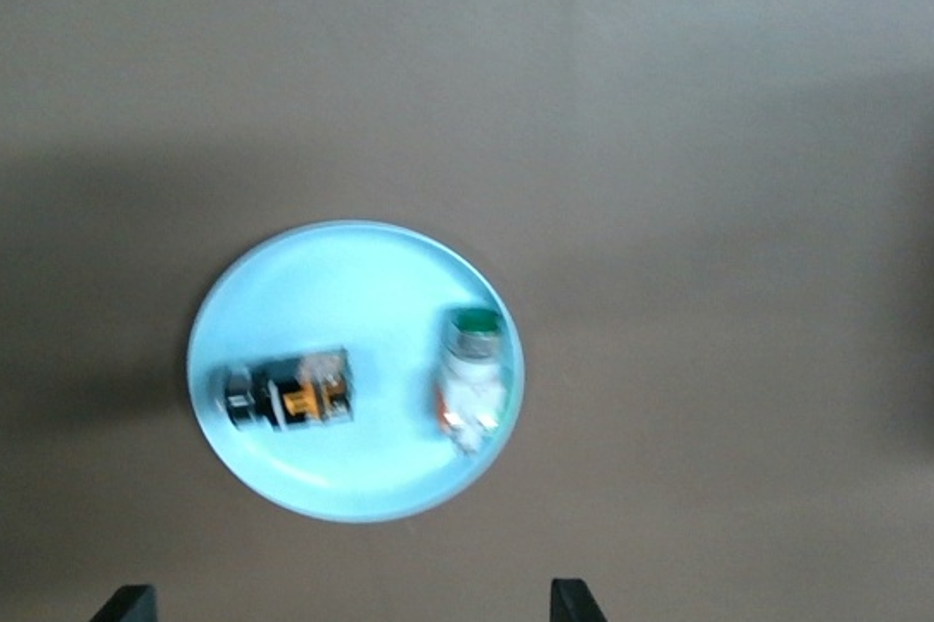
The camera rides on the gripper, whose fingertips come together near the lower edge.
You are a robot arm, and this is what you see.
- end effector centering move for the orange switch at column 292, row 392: Left by 48 millimeters, then up by 19 millimeters.
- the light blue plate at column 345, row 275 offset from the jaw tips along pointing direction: 204 millimeters.
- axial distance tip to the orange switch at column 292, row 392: 195 millimeters.
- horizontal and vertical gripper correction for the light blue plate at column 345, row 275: Left by 20 millimeters, then up by 81 millimeters.
